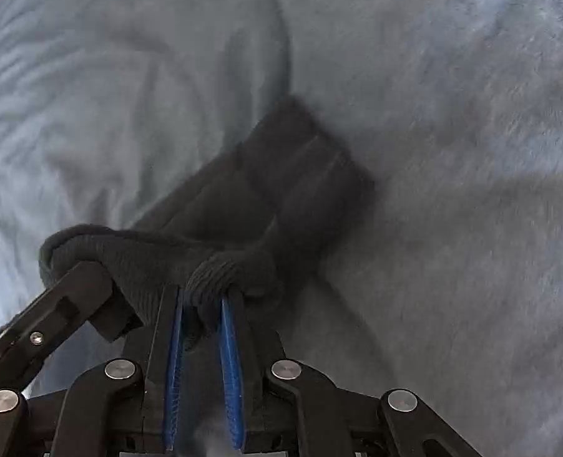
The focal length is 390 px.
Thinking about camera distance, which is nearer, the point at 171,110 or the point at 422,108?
the point at 422,108

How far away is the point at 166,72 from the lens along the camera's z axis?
0.27 meters

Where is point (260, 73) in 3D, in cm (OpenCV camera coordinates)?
(-1.0, -9.3, 21.9)

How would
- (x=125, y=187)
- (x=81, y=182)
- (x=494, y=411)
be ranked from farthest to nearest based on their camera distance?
(x=81, y=182), (x=125, y=187), (x=494, y=411)

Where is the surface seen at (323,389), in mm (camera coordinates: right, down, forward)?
(10, 32, 73)

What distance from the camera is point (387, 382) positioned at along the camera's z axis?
7.05 inches

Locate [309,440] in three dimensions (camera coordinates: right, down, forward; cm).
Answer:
(0.7, 3.6, 6.0)

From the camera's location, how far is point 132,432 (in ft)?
0.20

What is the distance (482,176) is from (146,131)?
24.1cm

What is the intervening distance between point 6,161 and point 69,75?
8.82 inches

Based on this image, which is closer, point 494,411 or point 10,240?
point 494,411

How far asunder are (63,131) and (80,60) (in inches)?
3.31

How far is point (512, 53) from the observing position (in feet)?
0.46

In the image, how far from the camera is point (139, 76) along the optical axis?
29.0 cm

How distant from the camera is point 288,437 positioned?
2.66 inches

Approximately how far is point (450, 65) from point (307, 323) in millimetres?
150

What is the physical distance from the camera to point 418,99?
0.561ft

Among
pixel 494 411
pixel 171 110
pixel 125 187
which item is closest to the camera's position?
pixel 494 411

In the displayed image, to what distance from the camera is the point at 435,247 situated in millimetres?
169

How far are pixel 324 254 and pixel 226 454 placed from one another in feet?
0.51

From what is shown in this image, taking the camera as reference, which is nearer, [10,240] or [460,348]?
[460,348]

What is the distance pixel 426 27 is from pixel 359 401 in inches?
6.69

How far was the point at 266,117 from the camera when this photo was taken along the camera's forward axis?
0.21 m
